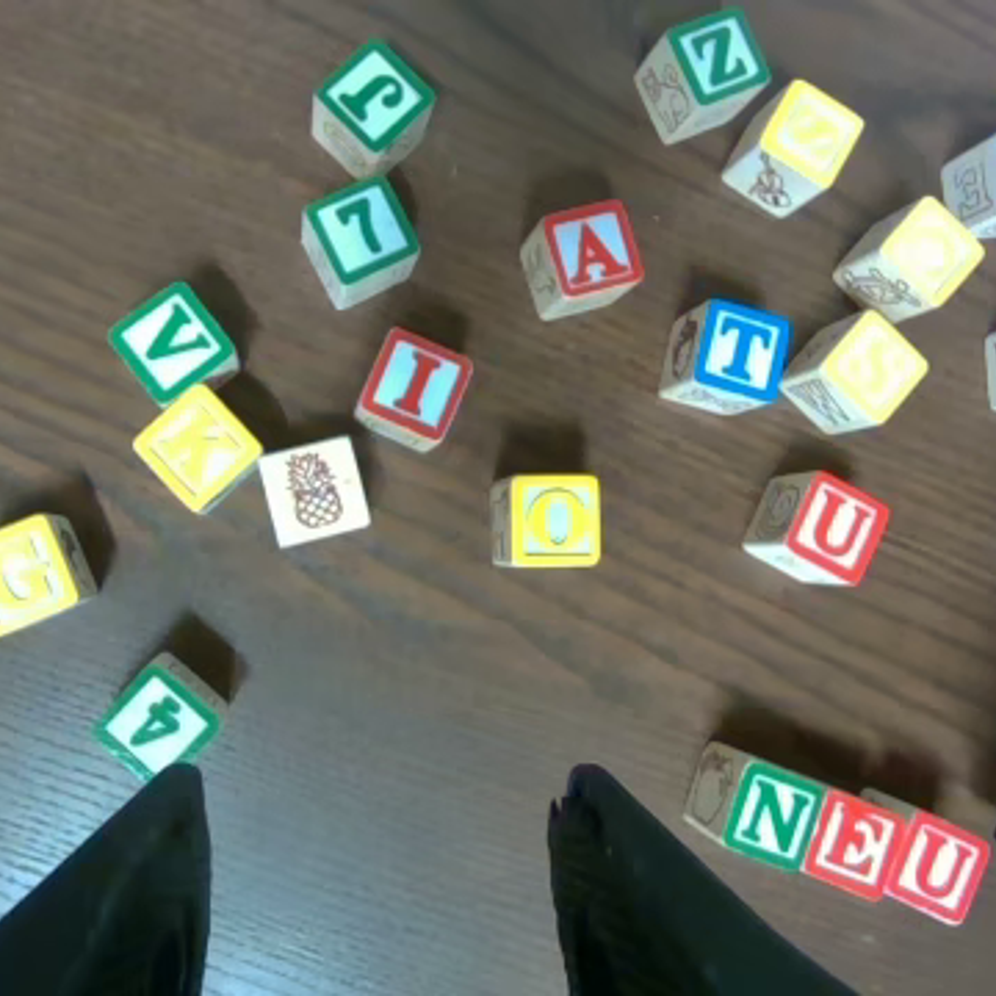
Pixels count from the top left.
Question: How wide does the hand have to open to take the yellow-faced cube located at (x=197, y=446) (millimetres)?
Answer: To grasp the yellow-faced cube located at (x=197, y=446), the gripper must open about 31 millimeters.

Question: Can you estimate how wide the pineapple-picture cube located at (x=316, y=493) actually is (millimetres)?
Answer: In reality, the pineapple-picture cube located at (x=316, y=493) is 30 millimeters wide.

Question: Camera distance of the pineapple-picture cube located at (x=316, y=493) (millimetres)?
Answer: The pineapple-picture cube located at (x=316, y=493) sits 286 millimeters from the camera.

